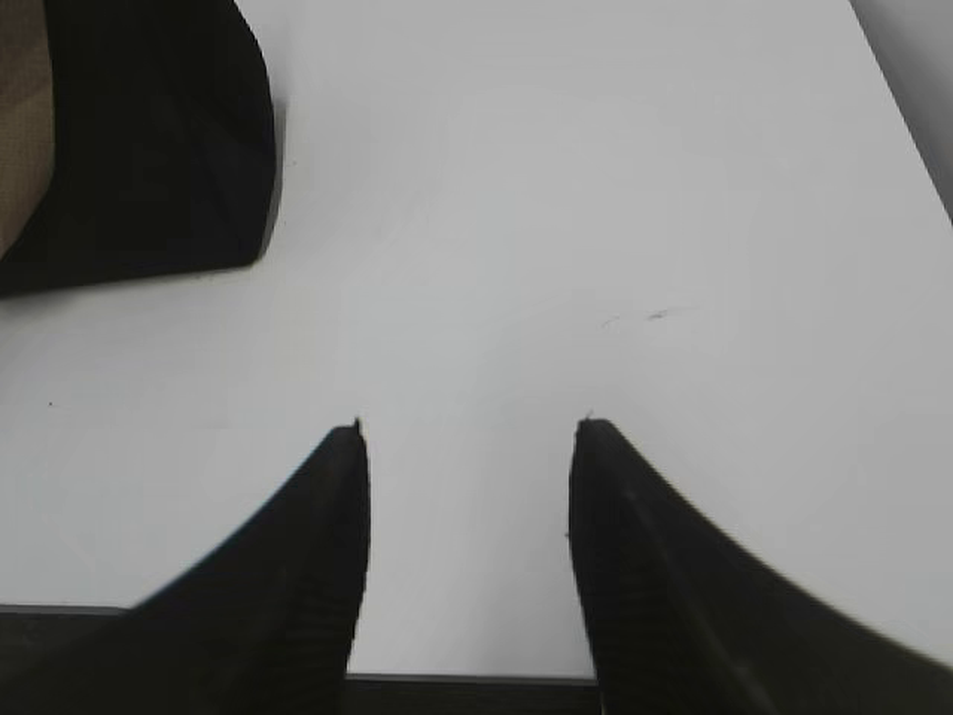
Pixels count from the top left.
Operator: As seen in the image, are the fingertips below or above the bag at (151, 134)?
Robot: below
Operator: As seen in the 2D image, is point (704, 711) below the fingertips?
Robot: yes
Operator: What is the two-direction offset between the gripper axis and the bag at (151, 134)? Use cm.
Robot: left by 14.5 centimeters, then up by 1.4 centimeters
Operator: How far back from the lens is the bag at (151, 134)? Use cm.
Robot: approx. 34.4 centimeters
